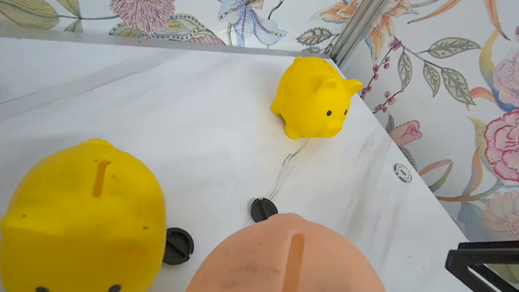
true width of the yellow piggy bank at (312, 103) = 10.6 cm
